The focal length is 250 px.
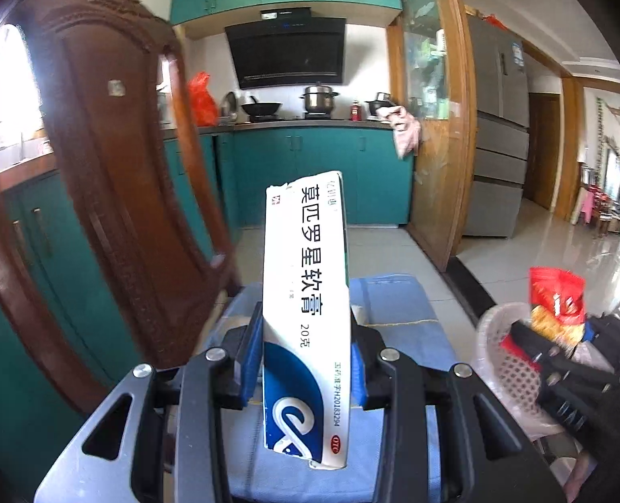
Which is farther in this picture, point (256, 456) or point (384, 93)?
point (384, 93)

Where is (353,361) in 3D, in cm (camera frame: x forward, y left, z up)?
(8.2, -1.6, -4.0)

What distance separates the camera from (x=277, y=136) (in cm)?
149.4

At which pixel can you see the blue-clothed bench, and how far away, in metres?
[396,306], 0.439 metres

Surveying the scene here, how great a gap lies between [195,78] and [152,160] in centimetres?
115.9

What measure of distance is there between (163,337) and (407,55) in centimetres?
215.1

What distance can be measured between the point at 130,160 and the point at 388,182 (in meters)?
1.65

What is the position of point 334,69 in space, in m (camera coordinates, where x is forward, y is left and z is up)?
(1.580, -0.211, 1.448)

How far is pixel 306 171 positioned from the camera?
161.0 cm

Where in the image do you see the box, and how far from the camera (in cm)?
(305, 310), 10.0 cm

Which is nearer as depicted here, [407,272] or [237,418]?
[237,418]

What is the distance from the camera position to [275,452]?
215 mm

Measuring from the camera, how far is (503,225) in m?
1.59

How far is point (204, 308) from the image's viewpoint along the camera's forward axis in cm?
35.1

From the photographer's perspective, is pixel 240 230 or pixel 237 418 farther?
pixel 240 230

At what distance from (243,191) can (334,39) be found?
1351mm

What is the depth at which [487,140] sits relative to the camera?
4.247ft

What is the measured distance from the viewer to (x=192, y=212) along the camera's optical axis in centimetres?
99.1

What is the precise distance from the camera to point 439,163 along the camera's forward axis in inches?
48.89
